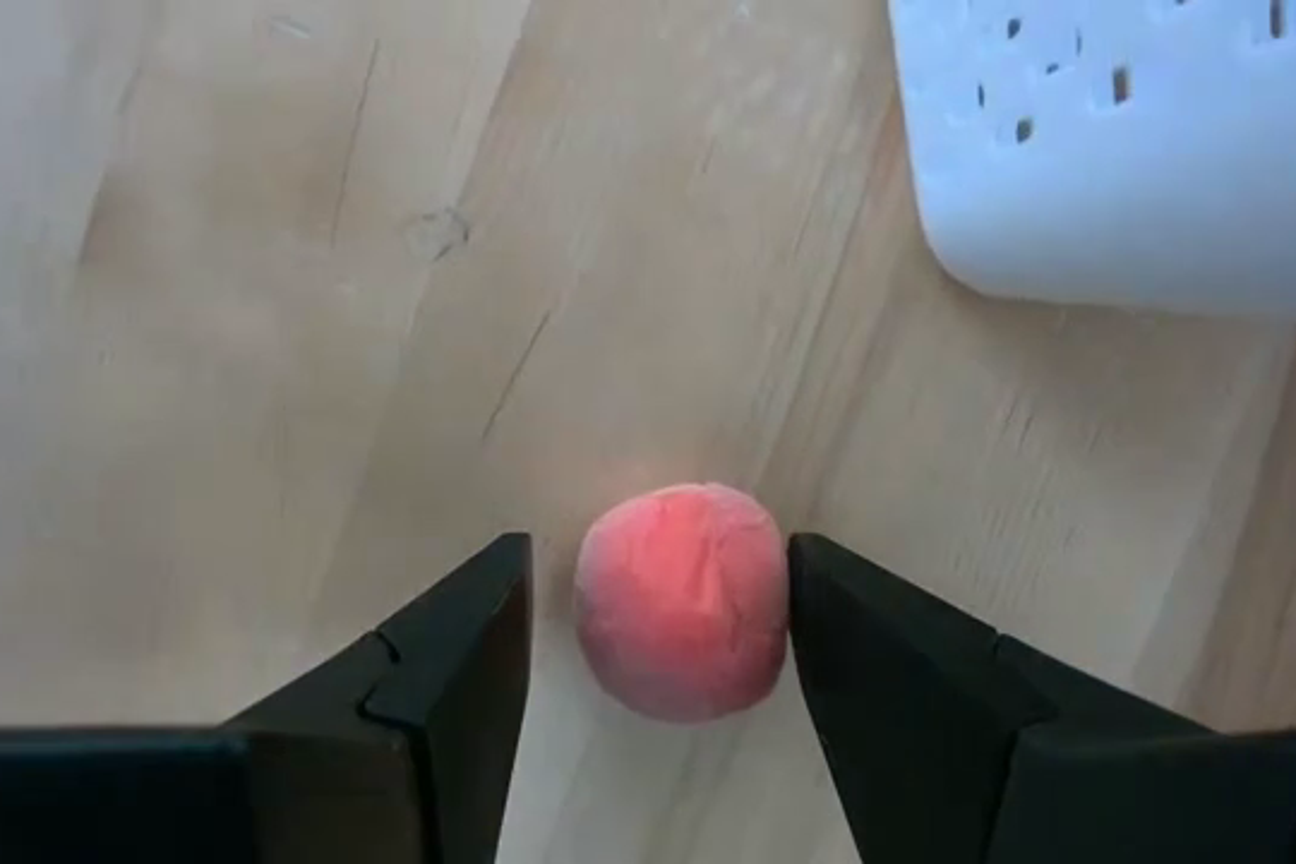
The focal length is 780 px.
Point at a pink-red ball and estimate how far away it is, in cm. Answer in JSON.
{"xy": [682, 603], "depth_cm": 10.1}
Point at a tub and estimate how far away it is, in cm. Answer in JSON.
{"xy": [1126, 169], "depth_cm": 7.1}
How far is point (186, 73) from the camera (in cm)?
10.3
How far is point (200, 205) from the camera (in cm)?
10.5
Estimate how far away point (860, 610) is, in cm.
8.2
